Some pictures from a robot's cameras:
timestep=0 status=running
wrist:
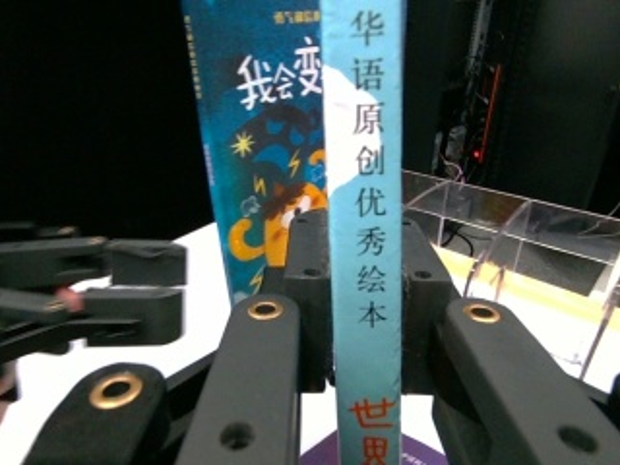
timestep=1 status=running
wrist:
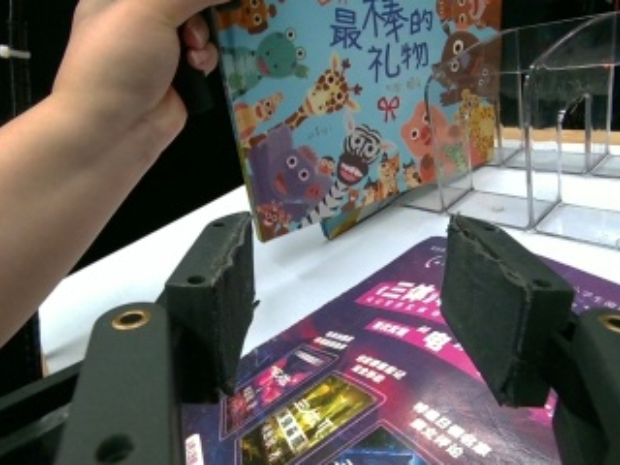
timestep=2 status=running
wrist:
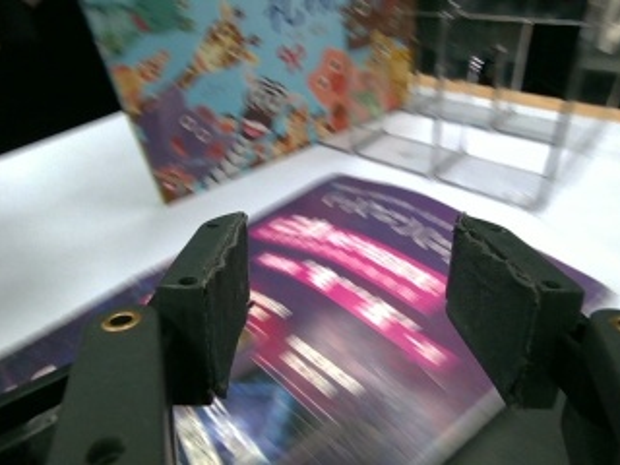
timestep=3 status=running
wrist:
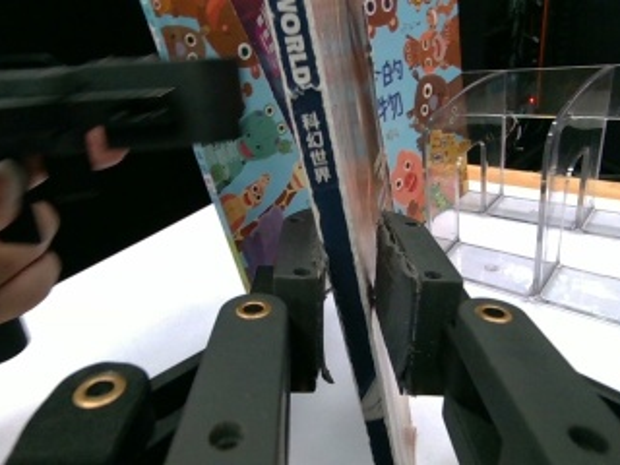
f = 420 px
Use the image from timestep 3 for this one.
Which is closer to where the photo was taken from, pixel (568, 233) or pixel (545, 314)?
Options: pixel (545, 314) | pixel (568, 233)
pixel (545, 314)
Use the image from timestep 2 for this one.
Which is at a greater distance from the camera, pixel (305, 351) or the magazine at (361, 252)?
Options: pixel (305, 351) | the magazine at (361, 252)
the magazine at (361, 252)
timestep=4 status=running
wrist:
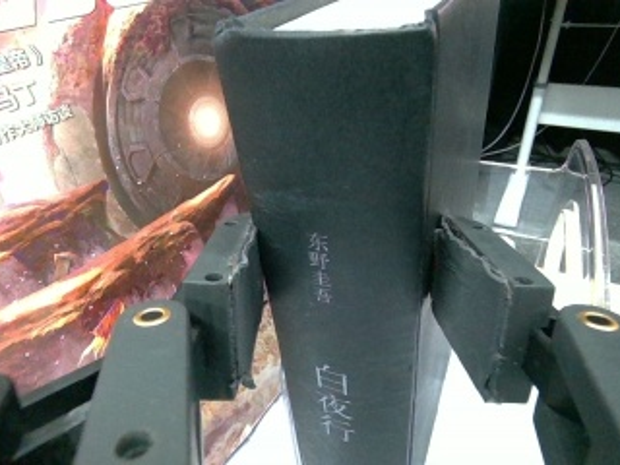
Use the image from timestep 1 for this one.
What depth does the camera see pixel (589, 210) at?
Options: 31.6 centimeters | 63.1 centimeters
31.6 centimeters
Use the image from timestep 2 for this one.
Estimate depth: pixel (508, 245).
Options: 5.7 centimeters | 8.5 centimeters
8.5 centimeters
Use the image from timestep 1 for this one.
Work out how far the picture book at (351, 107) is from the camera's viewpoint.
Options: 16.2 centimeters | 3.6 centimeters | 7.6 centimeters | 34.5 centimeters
34.5 centimeters
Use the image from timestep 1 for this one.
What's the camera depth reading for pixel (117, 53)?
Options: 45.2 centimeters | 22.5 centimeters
22.5 centimeters
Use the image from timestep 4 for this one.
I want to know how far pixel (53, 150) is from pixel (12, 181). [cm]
1.6 centimeters
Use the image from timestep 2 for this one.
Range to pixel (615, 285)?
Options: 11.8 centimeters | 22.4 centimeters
22.4 centimeters
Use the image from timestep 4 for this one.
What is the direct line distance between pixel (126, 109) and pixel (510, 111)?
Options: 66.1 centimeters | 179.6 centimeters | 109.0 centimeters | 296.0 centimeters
179.6 centimeters
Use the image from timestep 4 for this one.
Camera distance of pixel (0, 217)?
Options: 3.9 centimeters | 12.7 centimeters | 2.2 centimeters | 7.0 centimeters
12.7 centimeters
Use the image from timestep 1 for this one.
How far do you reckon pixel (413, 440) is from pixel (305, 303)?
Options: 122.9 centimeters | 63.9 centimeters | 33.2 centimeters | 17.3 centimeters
17.3 centimeters
